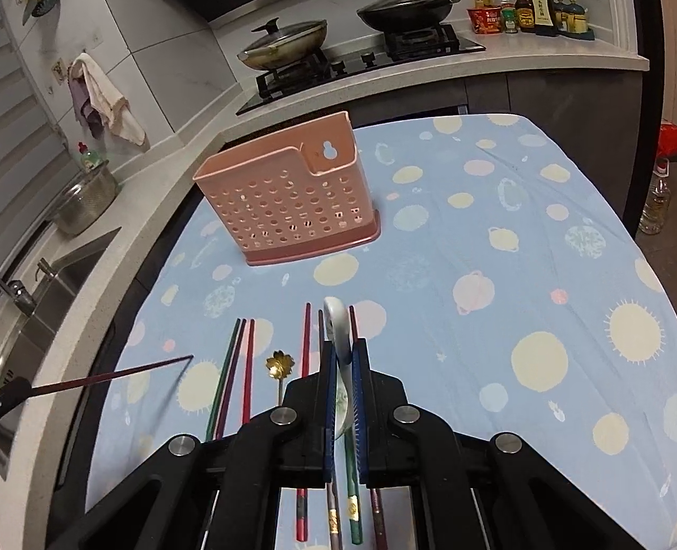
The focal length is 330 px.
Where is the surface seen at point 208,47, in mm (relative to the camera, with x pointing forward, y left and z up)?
(1012, 528, 910)

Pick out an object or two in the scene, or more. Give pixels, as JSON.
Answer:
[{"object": "white ceramic spoon", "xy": [338, 333]}]

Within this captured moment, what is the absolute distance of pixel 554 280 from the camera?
0.888 feet

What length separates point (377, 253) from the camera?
1.228 feet

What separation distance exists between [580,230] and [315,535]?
399 mm

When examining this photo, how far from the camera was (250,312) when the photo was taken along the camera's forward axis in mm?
376

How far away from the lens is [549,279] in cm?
27.4

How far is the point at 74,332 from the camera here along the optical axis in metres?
0.383

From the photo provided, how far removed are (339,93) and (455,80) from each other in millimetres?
298

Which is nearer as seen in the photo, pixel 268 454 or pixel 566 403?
pixel 268 454

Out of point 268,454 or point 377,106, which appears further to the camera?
point 377,106

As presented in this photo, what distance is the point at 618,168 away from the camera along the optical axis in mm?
762

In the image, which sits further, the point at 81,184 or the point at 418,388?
the point at 81,184

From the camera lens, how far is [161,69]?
75.6 cm

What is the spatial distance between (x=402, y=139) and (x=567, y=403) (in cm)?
48.4

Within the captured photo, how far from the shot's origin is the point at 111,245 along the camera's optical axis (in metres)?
0.544

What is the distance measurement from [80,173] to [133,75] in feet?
1.485

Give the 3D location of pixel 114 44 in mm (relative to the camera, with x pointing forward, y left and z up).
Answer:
(593, 649, 654)
